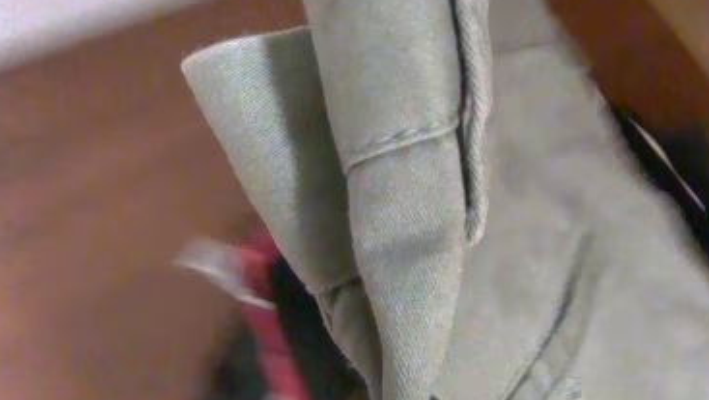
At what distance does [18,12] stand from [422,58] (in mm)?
310

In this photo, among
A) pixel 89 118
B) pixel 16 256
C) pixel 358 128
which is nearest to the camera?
pixel 358 128

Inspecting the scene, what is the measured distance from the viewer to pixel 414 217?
4.17 inches

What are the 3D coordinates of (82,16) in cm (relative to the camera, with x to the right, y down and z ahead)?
(-15.3, -10.4, 36.0)

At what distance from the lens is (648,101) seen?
1.275 feet

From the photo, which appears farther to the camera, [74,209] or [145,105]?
[145,105]

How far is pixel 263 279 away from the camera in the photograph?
315 mm

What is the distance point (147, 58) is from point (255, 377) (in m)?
0.20

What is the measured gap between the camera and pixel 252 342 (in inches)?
12.42

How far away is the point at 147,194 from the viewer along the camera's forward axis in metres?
0.35

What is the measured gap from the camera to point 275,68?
0.10 meters

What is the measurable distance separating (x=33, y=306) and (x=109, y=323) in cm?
3.8

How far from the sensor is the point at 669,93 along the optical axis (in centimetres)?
39.3

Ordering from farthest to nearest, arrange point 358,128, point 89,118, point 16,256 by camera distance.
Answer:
point 89,118
point 16,256
point 358,128

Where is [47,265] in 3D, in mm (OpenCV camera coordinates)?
(-155, 33, 327)

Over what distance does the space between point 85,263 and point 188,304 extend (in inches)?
2.23

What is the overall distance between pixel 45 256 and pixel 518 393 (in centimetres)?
24.2

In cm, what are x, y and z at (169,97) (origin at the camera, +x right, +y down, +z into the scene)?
(-10.6, -5.9, 36.8)

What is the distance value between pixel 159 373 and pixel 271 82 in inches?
9.88

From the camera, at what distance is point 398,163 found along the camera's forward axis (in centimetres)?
10.5

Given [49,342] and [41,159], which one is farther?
[41,159]

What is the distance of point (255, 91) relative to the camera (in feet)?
0.32

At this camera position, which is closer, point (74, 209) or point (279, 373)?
point (279, 373)
